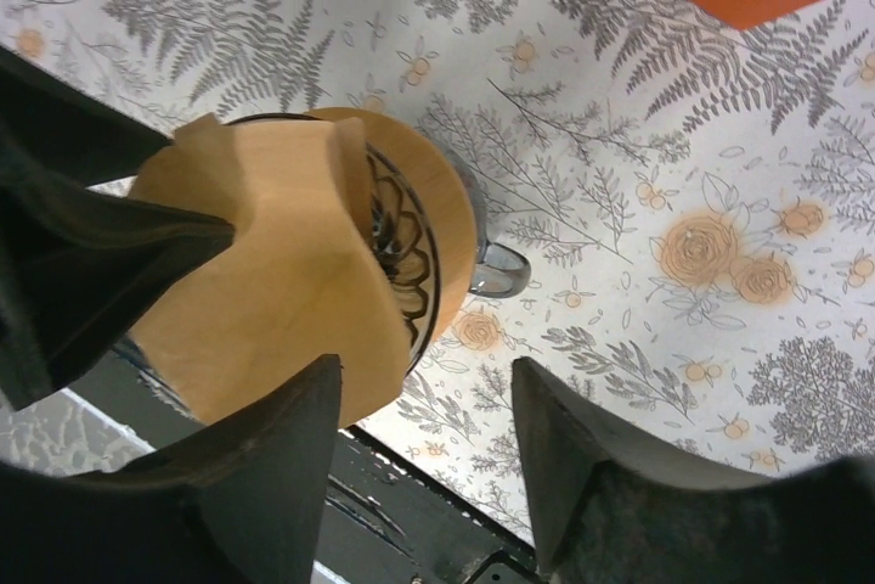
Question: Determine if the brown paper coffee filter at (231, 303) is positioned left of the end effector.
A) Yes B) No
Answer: A

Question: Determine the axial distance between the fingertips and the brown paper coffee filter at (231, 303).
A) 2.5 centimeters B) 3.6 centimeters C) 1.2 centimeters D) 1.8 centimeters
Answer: B

